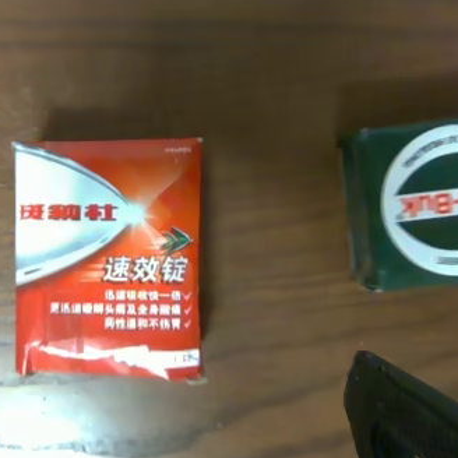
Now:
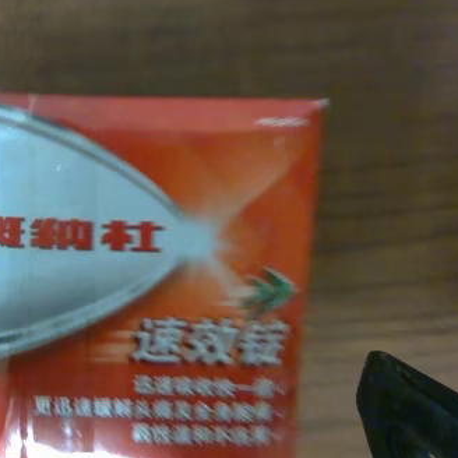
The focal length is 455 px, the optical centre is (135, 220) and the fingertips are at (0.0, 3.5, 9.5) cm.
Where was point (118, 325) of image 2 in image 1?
[94, 261]
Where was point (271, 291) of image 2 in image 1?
[176, 240]
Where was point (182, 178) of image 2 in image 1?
[126, 181]
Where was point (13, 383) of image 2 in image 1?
[38, 295]
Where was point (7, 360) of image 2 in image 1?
[35, 283]
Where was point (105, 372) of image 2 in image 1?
[88, 287]
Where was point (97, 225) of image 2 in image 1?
[82, 207]
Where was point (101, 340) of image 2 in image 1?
[85, 269]
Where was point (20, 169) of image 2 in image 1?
[42, 179]
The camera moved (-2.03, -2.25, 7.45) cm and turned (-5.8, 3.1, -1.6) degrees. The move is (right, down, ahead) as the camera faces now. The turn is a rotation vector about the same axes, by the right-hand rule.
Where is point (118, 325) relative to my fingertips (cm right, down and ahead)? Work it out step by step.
Same point in image 1: (94, 261)
Lens distortion: small
With the camera's turn undone = (94, 261) rotated by (5.8, -3.1, 1.6) degrees = (69, 213)
Parallax in y = 213 - 325 = -112 px
Pixels from centre = 213 - 220 = -7 px
Depth = (focal length * move down - pixels from centre * move ahead) / parallax = (455 * (-2.25) - (-7) * 7.45) / (-112) = (-1023.75 - (-52.15)) / (-112) = -971.6 / (-112) = 8.7 cm
Right of the camera = (x - centre x) * depth / focal length = (118 - 135) * 8.7 / 455 = -0.3 cm
Down from the camera = (y - centre y) * depth / focal length = (325 - 220) * 8.7 / 455 = 2.0 cm
From the fingertips = (right, down, depth) - fingertips = (-0.3, 2.0, 8.7) - (0.0, 3.5, 9.5) = (-0.3, -1.5, -0.8) cm
Is that point where the fingertips would close? maybe
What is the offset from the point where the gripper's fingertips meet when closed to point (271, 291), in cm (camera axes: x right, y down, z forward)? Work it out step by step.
Same point in image 1: (176, 240)
Lens distortion: small
With the camera's turn undone = (176, 240) rotated by (5.8, -3.1, 1.6) degrees = (151, 195)
Parallax in x = 151 - 271 = -120 px
Pixels from centre = 151 - 135 = 16 px
Depth = (focal length * move right - pixels from centre * move ahead) / parallax = (455 * (-2.03) - 16 * 7.45) / (-120) = (-923.65 - 119.2) / (-120) = -1042.85 / (-120) = 8.7 cm
Right of the camera = (x - centre x) * depth / focal length = (271 - 135) * 8.7 / 455 = 2.6 cm
Down from the camera = (y - centre y) * depth / focal length = (291 - 220) * 8.7 / 455 = 1.4 cm
From the fingertips = (right, down, depth) - fingertips = (2.6, 1.4, 8.7) - (0.0, 3.5, 9.5) = (2.6, -2.1, -0.8) cm
Is that point where the fingertips would close? no
